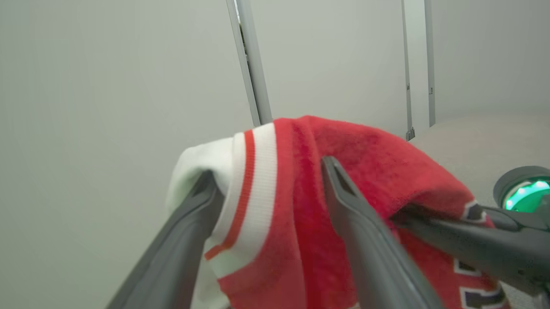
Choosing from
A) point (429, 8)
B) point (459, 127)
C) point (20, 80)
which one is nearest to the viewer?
point (20, 80)

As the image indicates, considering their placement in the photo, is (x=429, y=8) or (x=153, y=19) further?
(x=429, y=8)

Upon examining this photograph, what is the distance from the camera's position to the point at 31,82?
425mm

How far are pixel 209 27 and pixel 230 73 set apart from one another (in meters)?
0.128

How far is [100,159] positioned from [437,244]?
0.599 m

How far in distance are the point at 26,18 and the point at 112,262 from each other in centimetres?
51.2

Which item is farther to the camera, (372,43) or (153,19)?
(372,43)

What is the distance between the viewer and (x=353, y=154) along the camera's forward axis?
11.4cm

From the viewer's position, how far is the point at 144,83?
545mm

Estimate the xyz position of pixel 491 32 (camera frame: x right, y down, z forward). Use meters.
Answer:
(0.949, -0.537, 0.973)

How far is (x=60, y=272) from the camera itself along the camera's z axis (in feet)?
1.599

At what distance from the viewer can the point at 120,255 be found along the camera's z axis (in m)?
0.557

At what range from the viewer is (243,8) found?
676mm

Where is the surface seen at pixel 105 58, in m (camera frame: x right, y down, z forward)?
(-0.351, -0.200, 0.492)

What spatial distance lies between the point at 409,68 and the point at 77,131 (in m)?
1.515

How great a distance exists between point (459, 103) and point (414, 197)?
4.690ft

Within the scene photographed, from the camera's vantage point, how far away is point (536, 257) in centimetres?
8.5

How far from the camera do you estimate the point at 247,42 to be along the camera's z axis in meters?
0.705

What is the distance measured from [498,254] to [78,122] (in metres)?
0.627

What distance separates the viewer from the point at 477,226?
10.0 centimetres

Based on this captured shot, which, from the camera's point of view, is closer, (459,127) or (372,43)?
(459,127)

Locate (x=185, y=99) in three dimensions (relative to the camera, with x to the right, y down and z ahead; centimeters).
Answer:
(-22.5, -13.9, 60.8)

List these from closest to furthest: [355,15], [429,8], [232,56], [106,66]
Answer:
[106,66] < [232,56] < [355,15] < [429,8]
